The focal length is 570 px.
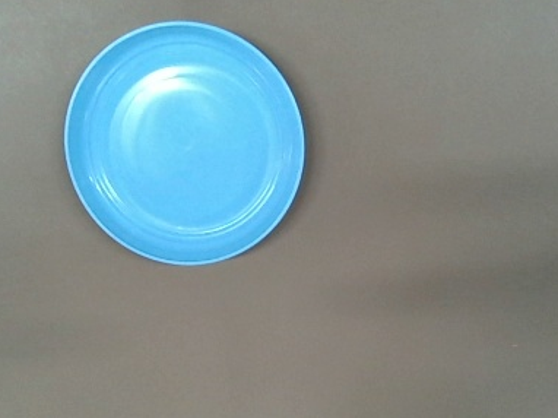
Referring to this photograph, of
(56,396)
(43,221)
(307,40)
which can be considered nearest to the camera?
(307,40)

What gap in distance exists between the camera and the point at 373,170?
499 mm

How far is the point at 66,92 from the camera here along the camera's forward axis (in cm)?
48.3

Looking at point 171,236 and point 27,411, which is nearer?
point 171,236

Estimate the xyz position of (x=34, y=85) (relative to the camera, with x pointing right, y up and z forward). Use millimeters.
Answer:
(-209, 105, 482)

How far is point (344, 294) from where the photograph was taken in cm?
52.3

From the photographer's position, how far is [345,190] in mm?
502

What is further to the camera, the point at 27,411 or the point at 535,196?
the point at 27,411

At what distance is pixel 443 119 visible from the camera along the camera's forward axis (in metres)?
0.490

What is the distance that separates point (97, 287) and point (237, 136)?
19.4 cm

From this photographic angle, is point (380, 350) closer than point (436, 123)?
No

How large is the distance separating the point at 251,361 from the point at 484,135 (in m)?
0.293

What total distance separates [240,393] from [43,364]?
19.9cm

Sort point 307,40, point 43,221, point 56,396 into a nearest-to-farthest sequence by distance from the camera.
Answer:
point 307,40 < point 43,221 < point 56,396

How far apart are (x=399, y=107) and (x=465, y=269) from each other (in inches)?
6.25

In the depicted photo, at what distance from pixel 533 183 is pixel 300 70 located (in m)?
0.224

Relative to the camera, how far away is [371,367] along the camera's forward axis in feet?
1.771

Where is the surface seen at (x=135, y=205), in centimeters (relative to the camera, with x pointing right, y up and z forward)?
(-12.7, 0.3, 49.5)

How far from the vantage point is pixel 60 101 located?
0.485m

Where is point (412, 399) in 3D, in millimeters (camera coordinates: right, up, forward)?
(132, -188, 548)

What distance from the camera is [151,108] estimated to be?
479mm

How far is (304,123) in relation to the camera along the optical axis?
0.490 meters

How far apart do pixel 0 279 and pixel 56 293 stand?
0.054m
